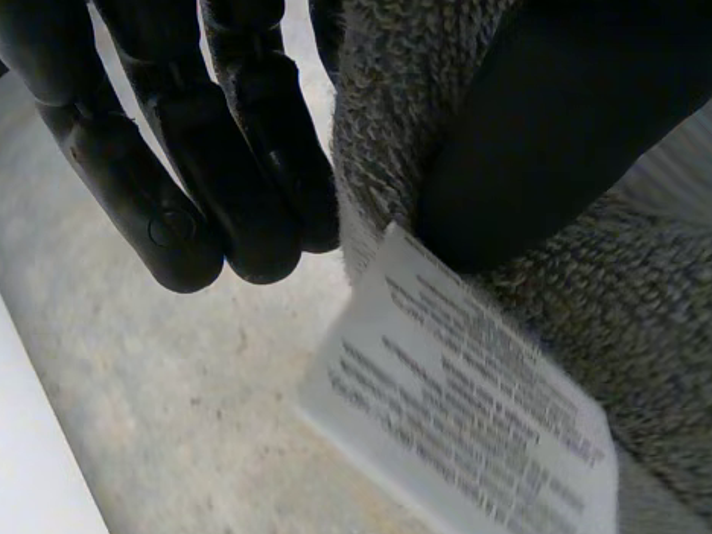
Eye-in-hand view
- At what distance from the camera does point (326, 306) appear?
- 62.6 cm
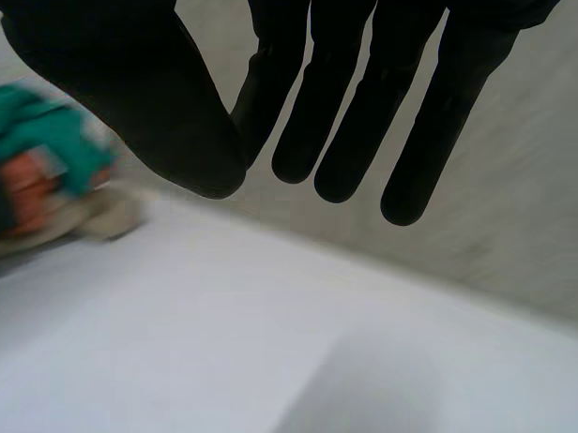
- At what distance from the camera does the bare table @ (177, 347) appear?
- 35.6 cm
